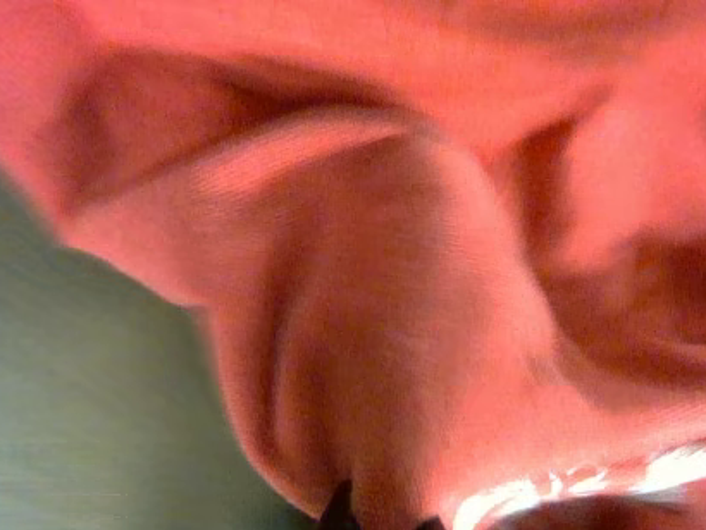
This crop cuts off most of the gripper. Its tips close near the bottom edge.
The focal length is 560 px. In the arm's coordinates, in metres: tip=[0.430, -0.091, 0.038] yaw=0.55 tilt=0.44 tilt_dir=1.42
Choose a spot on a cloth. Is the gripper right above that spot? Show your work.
Cloth: pixel (531, 229)
Spot straight below the gripper: (330, 426)
Gap right in the picture ~ 0.050 m
Gap up in the picture ~ 0.048 m
Picture right, in the arm's axes = (cos(yaw), sin(yaw)) = (cos(0.55), sin(0.55)) = (0.853, 0.523)
Picture up, in the arm's axes = (-sin(yaw), cos(yaw)) = (-0.523, 0.853)
Move = gap right * picture right + gap up * picture up = 0.050 * (0.853, 0.523) + 0.048 * (-0.523, 0.853) = (0.018, 0.067) m
Target = tip + move = (0.430, -0.091) + (0.018, 0.067) = (0.448, -0.024) m
Distance to move = sqrt(0.018**2 + 0.067**2) = 0.069 m
Lined up (within 0.02 m)? 0.069 >= 0.02, so no
